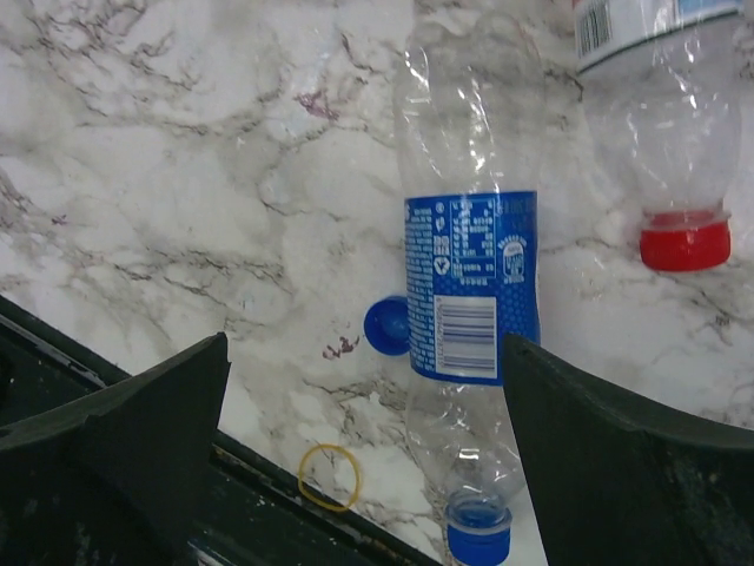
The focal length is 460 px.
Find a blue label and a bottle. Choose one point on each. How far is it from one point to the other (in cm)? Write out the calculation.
Blue label: pixel (469, 244), depth ~ 17.7 cm
Bottle: pixel (449, 135), depth ~ 19.1 cm
Gap in the image plane ~ 4.7 cm
Depth gap = 19.1 - 17.7 = 1.4 cm
Distance = sqrt(gap in the image plane**2 + depth gap**2) = sqrt(4.7**2 + 1.4**2) = 4.9 cm
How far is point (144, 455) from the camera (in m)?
0.097
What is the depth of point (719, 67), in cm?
15.5
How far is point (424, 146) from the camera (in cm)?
19.8
